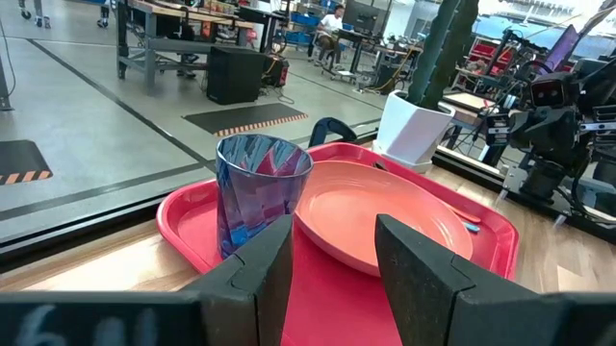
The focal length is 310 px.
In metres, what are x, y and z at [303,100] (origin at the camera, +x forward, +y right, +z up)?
(3.979, -0.087, 0.969)

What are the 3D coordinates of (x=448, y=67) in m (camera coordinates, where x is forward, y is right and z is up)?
(0.560, 0.248, 0.196)

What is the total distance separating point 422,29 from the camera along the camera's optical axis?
4.82 metres

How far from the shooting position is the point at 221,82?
325.5 cm

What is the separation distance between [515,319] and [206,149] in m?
2.49

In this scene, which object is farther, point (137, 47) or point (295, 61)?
point (295, 61)

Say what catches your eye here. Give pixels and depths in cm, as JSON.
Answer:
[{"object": "cup", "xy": [262, 197], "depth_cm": 26.6}]

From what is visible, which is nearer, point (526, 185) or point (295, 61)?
point (526, 185)

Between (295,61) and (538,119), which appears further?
(295,61)

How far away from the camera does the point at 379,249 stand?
10.2cm

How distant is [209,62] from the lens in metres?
3.30

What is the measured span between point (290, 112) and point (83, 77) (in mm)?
2141

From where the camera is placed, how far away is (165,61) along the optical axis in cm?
351.6

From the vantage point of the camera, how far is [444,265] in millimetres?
69

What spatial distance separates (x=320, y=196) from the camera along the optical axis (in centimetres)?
46.1

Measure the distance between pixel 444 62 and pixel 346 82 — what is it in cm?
496.9

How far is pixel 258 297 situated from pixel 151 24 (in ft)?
11.44

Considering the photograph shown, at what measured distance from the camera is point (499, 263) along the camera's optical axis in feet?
1.35
